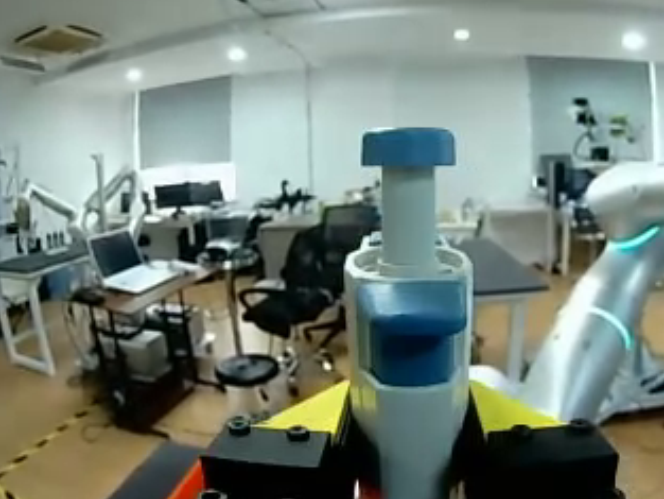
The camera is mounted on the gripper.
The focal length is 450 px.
1. How much distance lies between the point at <376, 35> and the point at <56, 336>, point to point, in metres?
4.06 metres
2. How far away from the viewer does the point at <261, 279> sit, in metres?
4.21 metres
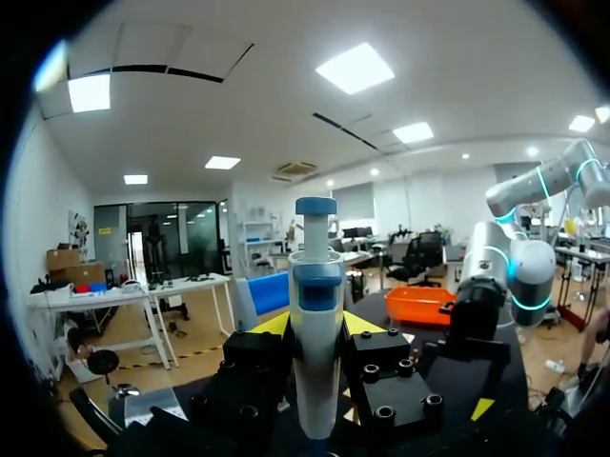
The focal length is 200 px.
3. How much distance lies between the white-and-blue pipette at <316, 352> and the point at <257, 188>, point to point, in metres?
5.51 metres
4. How far away from the viewer does the white-and-blue pipette at <316, 352> sit, in metres?
0.08 metres
